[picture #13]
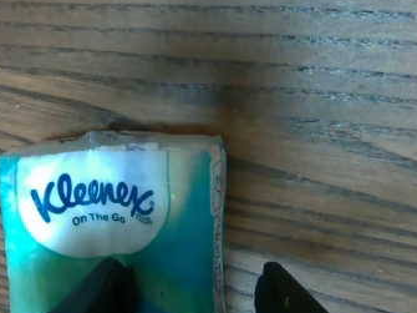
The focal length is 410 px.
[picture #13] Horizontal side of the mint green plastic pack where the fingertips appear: right
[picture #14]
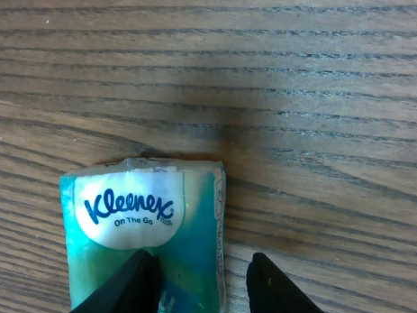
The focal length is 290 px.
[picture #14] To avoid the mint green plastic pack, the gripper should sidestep right.
